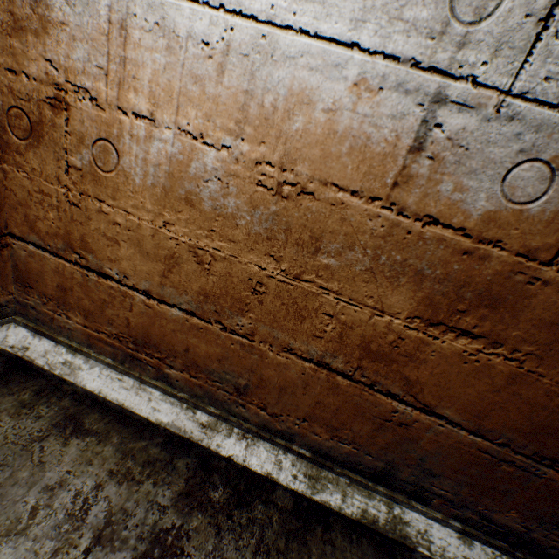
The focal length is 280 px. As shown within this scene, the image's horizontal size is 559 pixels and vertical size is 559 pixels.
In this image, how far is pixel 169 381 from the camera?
1.33 m

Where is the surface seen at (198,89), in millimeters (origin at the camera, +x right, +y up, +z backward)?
(-247, 582, -856)

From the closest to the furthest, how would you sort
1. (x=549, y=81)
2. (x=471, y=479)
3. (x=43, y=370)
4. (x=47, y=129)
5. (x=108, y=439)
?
1. (x=549, y=81)
2. (x=47, y=129)
3. (x=471, y=479)
4. (x=108, y=439)
5. (x=43, y=370)

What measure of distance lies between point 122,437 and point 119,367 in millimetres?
307

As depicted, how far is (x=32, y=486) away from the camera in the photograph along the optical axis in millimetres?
1004

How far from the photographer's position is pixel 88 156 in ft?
3.36

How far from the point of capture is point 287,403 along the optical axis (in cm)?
119

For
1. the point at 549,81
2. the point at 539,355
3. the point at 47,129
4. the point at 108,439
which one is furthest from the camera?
the point at 108,439

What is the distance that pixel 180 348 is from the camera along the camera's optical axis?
1.24 metres

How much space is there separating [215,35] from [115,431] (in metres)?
1.55

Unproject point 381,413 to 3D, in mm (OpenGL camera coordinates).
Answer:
(399, -526, -1096)

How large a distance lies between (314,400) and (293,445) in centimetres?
29

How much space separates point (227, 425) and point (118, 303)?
29.3 inches

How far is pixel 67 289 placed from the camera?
128 cm

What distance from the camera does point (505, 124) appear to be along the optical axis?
2.32ft

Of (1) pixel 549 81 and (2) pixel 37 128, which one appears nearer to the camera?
(1) pixel 549 81

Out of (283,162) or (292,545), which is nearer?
(283,162)

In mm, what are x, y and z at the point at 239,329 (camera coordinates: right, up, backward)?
(-160, -202, -1124)

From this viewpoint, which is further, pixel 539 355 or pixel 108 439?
pixel 108 439

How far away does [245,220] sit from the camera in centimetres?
96

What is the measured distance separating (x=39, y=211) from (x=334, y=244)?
4.00 ft

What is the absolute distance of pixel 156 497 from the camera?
1.08 m

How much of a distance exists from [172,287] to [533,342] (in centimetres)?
126
